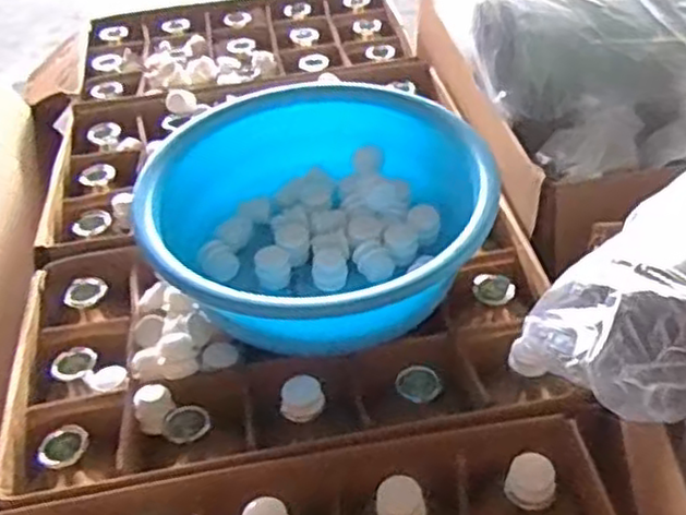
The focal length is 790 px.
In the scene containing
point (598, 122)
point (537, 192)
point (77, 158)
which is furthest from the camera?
point (77, 158)

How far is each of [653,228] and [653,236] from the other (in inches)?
0.58

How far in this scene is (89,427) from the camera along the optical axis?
0.847m

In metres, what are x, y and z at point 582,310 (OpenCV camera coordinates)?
(0.182, 0.040, 0.598)

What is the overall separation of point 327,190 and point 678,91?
50.3 cm

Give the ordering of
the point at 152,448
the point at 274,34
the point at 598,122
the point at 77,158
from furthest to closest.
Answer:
the point at 274,34
the point at 77,158
the point at 598,122
the point at 152,448

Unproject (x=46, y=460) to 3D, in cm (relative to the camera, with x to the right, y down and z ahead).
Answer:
(-28.4, 19.5, 77.0)

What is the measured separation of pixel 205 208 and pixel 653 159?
0.551 meters

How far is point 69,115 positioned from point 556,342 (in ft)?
3.144

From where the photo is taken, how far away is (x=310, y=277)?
917 millimetres

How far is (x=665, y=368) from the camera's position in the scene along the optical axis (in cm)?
57.3

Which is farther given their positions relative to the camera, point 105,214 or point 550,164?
point 105,214

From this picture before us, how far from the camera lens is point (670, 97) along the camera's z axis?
1.072 metres

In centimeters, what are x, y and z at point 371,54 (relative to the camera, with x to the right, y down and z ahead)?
(4.9, -34.9, 136.0)

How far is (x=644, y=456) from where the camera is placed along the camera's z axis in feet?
2.258

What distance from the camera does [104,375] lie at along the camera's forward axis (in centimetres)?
86.7

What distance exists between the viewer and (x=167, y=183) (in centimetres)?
93.0

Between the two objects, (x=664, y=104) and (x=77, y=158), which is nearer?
(x=664, y=104)

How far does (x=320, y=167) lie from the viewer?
997 mm

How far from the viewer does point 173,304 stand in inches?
35.38

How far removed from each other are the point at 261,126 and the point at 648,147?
19.27 inches

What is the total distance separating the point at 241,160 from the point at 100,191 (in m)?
0.266

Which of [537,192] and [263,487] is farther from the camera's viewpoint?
[537,192]
